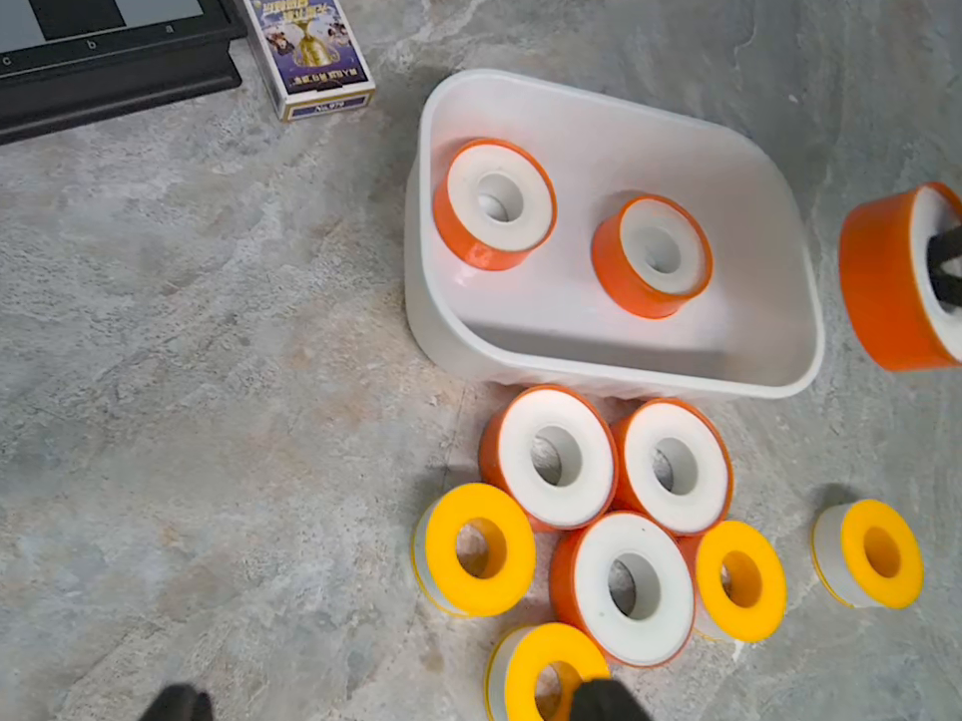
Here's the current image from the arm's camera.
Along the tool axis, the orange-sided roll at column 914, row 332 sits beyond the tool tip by 6.7 inches.
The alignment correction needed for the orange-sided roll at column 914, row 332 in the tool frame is 8.0 inches to the right and 1.3 inches down.
